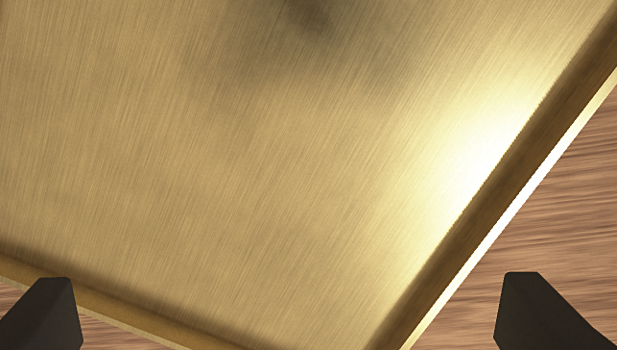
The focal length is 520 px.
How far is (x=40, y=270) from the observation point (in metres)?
0.26

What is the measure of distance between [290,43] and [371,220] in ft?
0.29

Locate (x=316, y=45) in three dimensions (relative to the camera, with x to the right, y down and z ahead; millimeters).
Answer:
(3, -51, 206)

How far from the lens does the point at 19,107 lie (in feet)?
0.72

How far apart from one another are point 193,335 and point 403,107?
15.9 centimetres

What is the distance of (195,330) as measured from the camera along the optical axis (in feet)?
0.89

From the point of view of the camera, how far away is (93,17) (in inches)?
8.00

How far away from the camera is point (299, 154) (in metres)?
0.23

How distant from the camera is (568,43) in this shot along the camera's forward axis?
204 mm

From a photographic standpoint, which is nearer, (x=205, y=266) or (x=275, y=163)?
(x=275, y=163)

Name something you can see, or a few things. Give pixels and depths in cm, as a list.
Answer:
- tray (269,139): 22.3 cm

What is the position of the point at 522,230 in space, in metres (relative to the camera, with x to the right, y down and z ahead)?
(0.097, 0.025, 0.242)

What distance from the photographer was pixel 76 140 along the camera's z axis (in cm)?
22.6

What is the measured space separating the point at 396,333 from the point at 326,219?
0.244 feet

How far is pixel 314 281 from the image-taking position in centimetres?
25.5

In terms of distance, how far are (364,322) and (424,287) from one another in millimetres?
36
